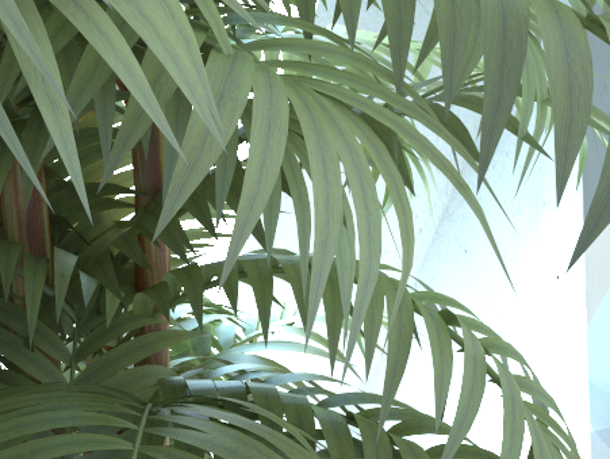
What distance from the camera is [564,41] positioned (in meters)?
0.42

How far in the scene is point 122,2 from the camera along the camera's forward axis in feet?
1.12

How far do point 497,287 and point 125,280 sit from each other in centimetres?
164

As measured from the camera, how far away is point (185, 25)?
0.37 metres

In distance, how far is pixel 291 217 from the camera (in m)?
2.24

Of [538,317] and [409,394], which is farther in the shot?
[409,394]

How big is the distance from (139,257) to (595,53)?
1497mm

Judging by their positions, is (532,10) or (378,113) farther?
(532,10)

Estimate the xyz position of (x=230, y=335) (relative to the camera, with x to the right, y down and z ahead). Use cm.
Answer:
(-6, 8, 93)

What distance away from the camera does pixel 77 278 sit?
692 millimetres

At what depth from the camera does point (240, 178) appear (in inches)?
24.7

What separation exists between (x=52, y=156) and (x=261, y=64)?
30 cm

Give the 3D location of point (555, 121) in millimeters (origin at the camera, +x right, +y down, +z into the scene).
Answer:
(85, -37, 408)

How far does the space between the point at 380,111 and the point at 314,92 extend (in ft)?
0.08

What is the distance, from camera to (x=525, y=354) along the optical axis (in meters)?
2.26

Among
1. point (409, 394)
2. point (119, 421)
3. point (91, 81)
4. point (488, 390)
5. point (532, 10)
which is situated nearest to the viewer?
point (91, 81)

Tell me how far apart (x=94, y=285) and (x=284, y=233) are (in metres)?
1.62

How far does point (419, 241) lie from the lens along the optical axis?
2.48 meters

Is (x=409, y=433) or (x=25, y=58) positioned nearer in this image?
(x=25, y=58)

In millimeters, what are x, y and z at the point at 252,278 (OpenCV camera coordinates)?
(-29, 26, 649)

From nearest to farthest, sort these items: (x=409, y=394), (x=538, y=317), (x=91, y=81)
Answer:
(x=91, y=81) < (x=538, y=317) < (x=409, y=394)

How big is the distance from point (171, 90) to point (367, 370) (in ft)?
0.80

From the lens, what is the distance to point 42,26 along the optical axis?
322 mm
